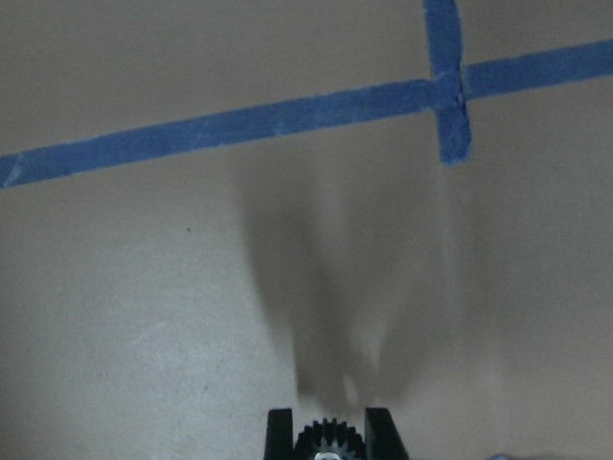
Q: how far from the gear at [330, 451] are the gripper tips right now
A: Roughly 0.8 inches.
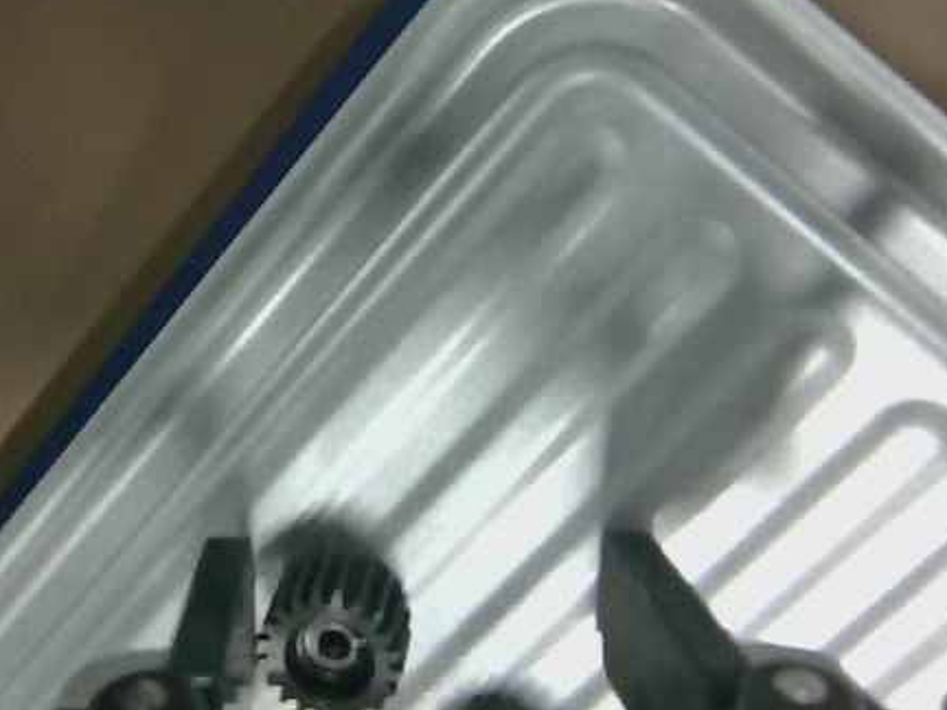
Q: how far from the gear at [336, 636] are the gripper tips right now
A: Roughly 0.8 inches.
